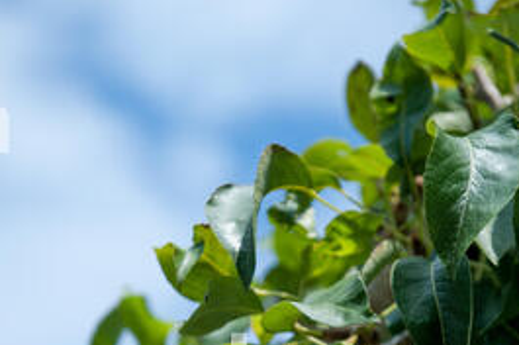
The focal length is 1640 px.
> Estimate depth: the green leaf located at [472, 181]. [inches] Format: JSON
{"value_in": 31.1}
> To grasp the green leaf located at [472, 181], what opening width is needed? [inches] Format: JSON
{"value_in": 1.7}
